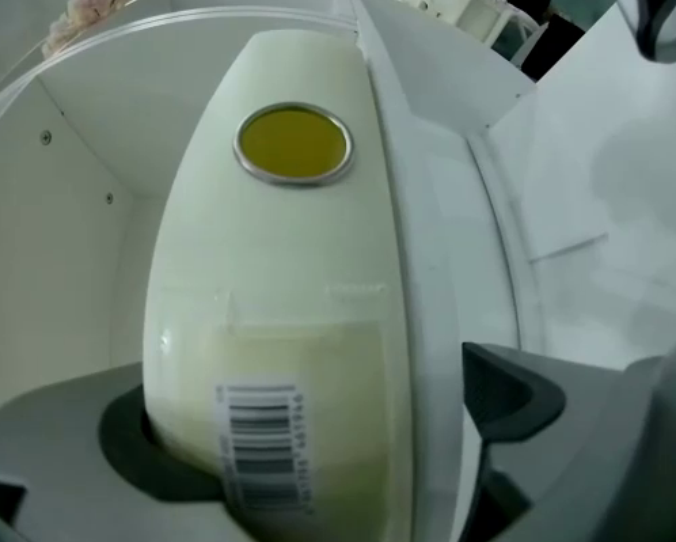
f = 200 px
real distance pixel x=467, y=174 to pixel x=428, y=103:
20.7 centimetres
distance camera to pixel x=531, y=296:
36.4 centimetres
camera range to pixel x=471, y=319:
32.9 centimetres
